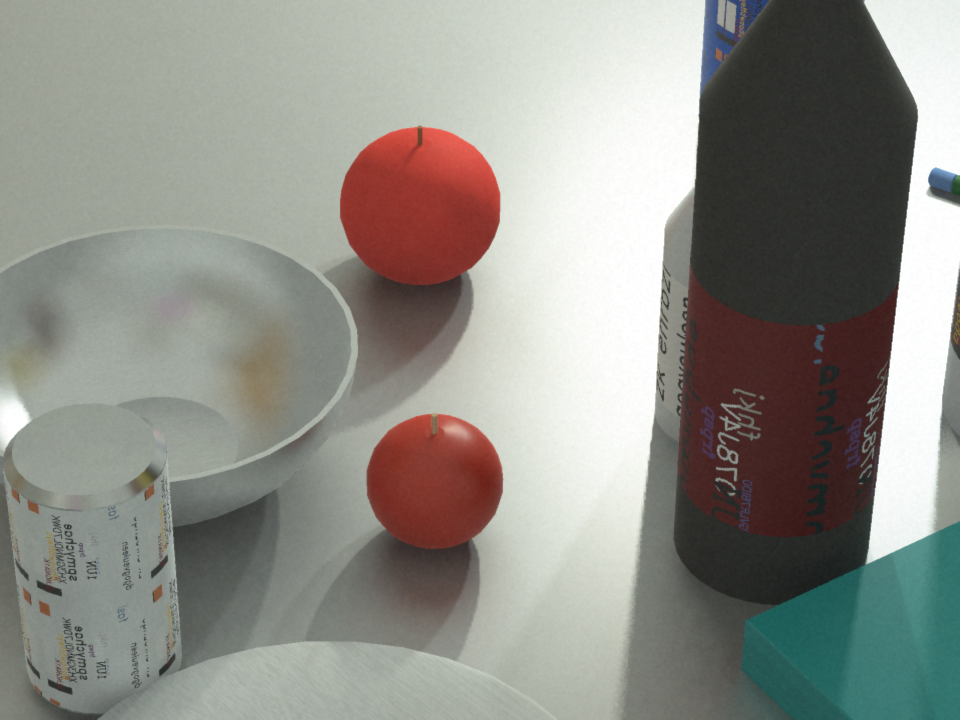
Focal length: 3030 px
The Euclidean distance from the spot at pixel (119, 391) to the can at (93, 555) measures 0.2 m.
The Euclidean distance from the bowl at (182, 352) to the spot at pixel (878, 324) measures 0.4 m.
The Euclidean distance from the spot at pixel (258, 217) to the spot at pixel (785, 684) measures 0.4 m.
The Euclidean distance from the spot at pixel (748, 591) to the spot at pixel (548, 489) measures 0.1 m.
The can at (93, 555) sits 1.2 m from the camera.
